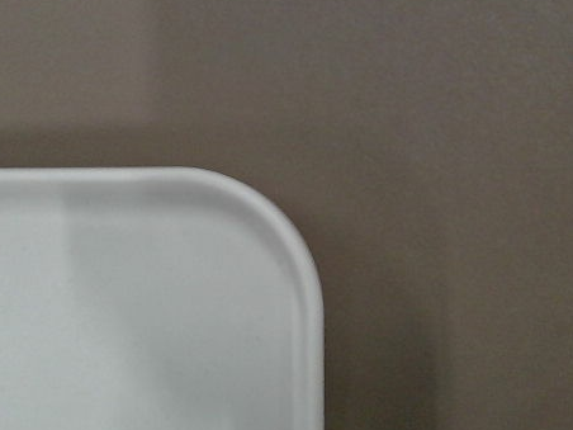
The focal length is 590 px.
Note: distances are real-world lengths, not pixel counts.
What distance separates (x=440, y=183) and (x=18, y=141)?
0.123 m

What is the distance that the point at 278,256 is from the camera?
154 mm

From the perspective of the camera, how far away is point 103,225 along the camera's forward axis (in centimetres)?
16.1

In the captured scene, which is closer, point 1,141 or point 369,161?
point 369,161

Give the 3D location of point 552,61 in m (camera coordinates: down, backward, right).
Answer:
(-0.034, -0.135, 0.060)

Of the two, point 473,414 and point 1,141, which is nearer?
point 473,414

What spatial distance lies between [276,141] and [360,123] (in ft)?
0.072

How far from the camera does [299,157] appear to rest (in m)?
0.153

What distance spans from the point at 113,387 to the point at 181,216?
0.170 ft

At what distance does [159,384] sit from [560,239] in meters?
0.109

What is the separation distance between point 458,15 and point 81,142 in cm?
10.7

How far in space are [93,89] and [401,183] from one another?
9.0cm

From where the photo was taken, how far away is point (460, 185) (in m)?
0.144

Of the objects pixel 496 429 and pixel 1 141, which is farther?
pixel 1 141

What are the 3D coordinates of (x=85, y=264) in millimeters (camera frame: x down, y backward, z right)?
(14, -161, -56)

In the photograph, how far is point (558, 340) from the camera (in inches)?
5.65

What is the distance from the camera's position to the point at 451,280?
0.148 m

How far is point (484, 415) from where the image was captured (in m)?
0.151

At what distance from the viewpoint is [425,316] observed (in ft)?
0.494

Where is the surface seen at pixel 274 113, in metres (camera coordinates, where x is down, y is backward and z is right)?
(-0.026, -0.153, -0.003)

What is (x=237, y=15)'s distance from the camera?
152 mm
